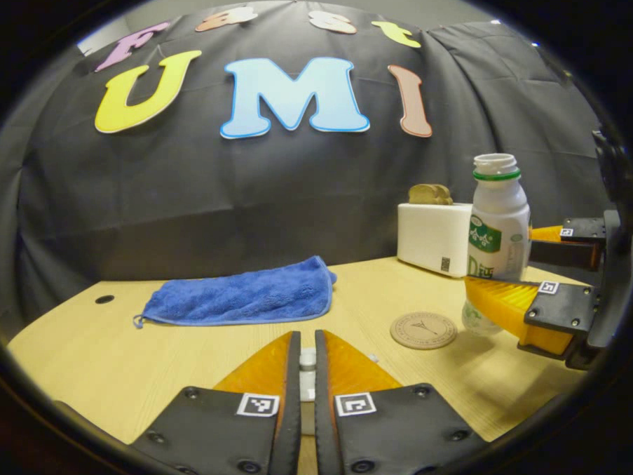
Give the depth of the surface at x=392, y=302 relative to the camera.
Close to 34.7 centimeters.
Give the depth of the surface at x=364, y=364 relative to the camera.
Close to 9.3 centimeters.
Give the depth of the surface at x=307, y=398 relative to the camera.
Close to 7.1 centimeters.
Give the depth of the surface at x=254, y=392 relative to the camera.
Close to 6.8 centimeters.
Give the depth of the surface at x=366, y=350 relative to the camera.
Close to 22.8 centimeters.
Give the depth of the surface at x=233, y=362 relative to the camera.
Close to 21.0 centimeters.
